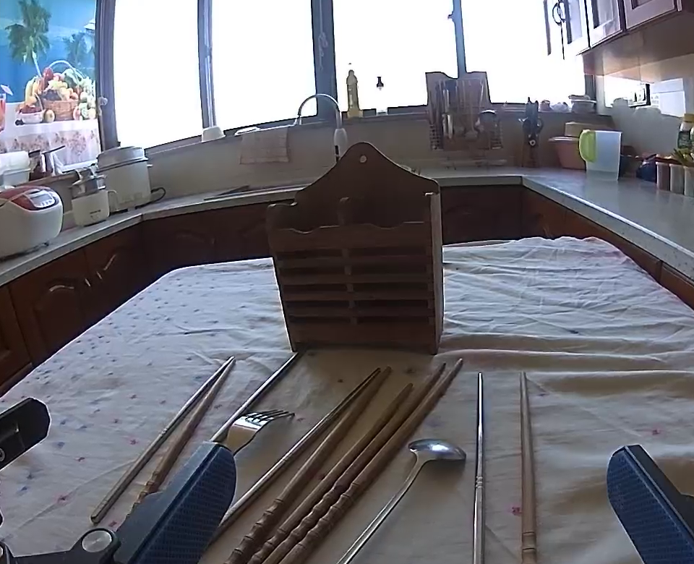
| distance the spot at pixel (419, 32) to the chopsticks @ (320, 492) | 86.8 inches. |
| distance the spot at pixel (488, 162) to the wooden holder @ (358, 277) | 61.5 inches. |
| distance the spot at pixel (542, 369) to the spot at pixel (441, 416) | 3.9 inches. |
| distance the spot at pixel (290, 321) to the spot at pixel (497, 285) | 10.4 inches. |
